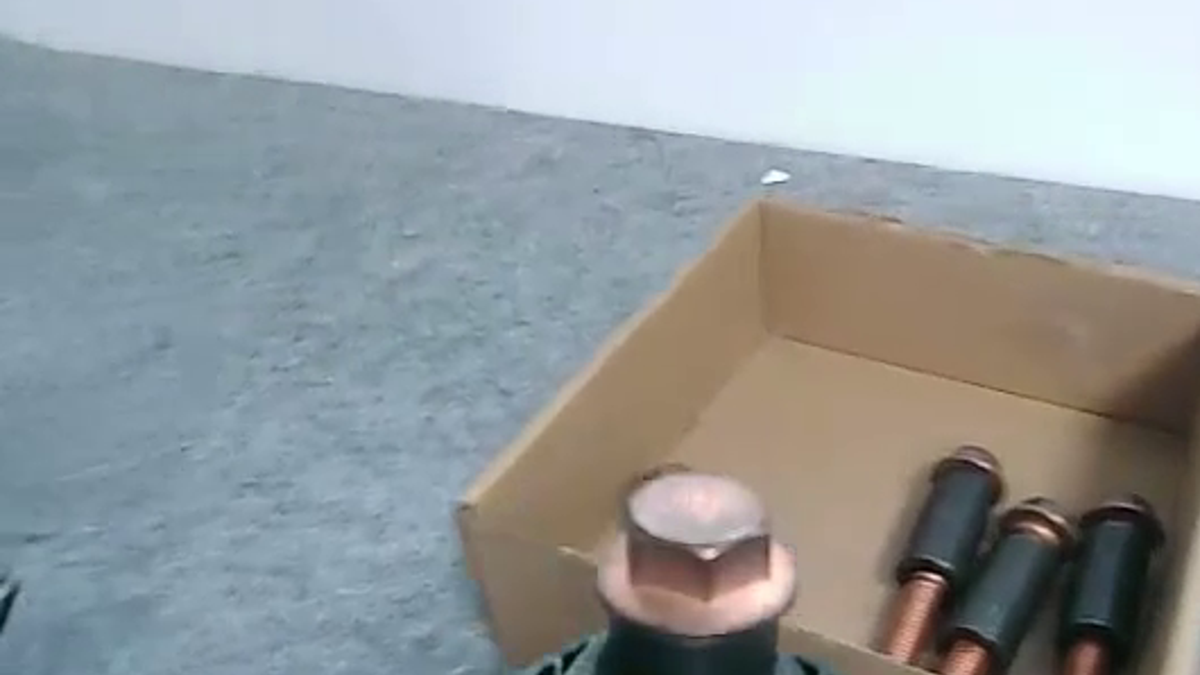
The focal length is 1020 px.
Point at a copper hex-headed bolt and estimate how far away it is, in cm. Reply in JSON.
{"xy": [943, 540], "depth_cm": 25.3}
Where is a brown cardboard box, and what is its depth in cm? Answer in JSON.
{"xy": [827, 352], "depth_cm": 33.9}
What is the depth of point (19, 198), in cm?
44.4
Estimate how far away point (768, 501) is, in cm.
28.7
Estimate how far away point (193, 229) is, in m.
0.418
